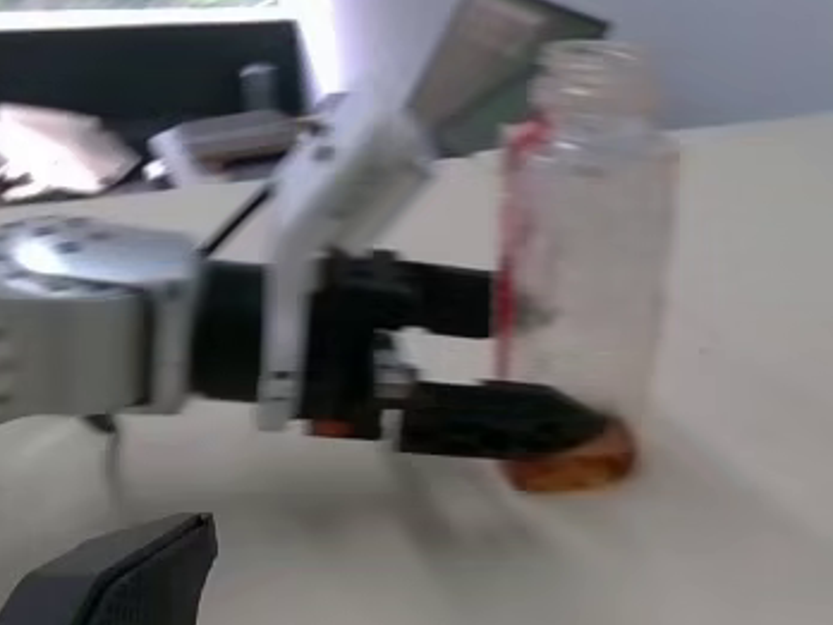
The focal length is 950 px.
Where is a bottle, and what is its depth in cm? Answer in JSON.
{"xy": [590, 171], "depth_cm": 30.3}
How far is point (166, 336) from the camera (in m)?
0.31
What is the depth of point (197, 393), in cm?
33.4
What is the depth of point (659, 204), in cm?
31.7
